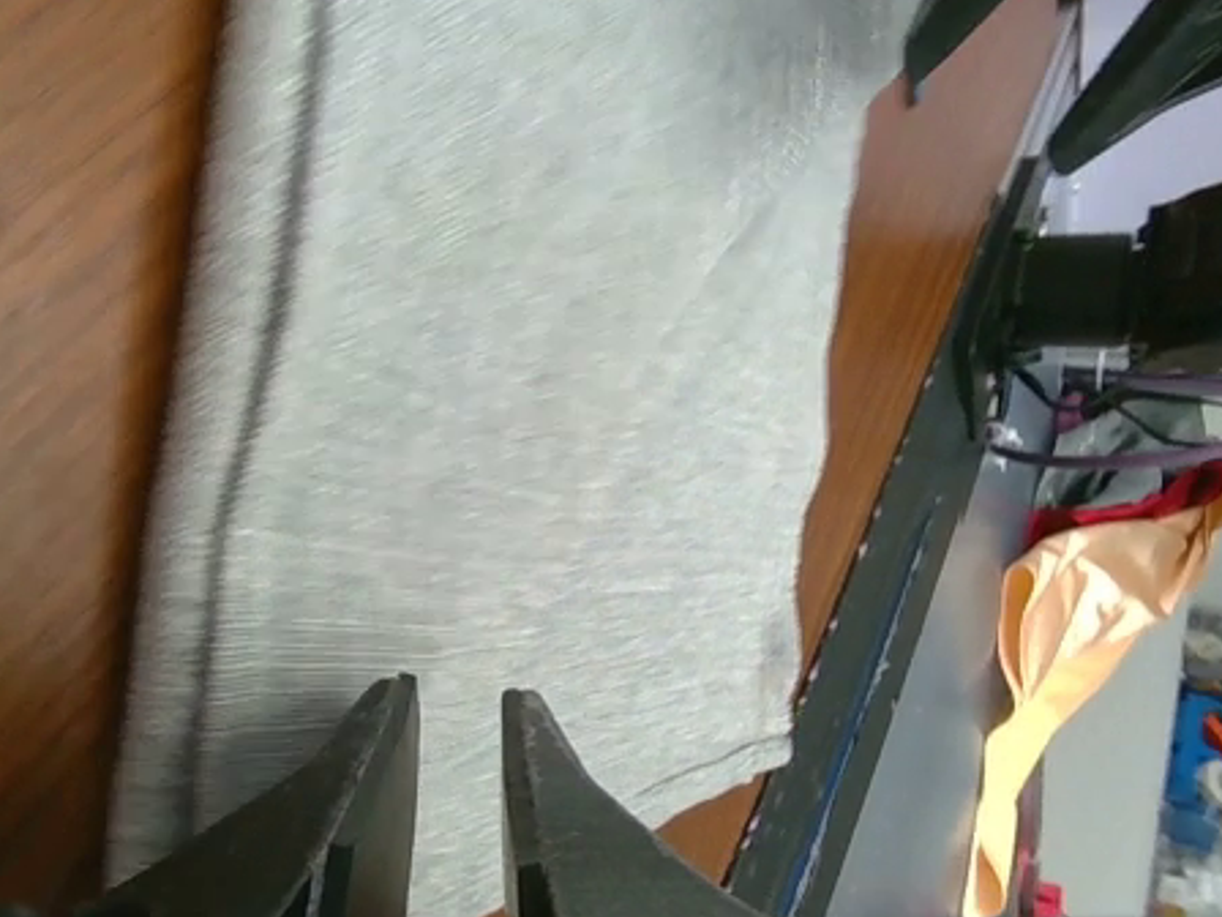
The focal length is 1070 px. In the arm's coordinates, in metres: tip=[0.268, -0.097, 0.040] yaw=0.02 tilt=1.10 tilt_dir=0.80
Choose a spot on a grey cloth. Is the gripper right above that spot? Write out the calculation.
Grey cloth: pixel (495, 429)
Where the gripper would land: (315, 677)
Gap right in the image ≈ 0.046 m
Gap up in the image ≈ 0.036 m
Image right, in the arm's axes = (cos(yaw), sin(yaw)) = (cos(0.02), sin(0.02)) = (1.000, 0.020)
Image up, in the arm's axes = (-sin(yaw), cos(yaw)) = (-0.020, 1.000)
Move = gap right × image right + gap up × image up = 0.046 × (1.000, 0.020) + 0.036 × (-0.020, 1.000) = (0.045, 0.037) m
Target = tip + move = (0.268, -0.097) + (0.045, 0.037) = (0.313, -0.060) m
Length of the move = √(0.045² + 0.037²) = 0.058 m
Lined up (within 0.02 m)? 0.058 ≥ 0.02, so no
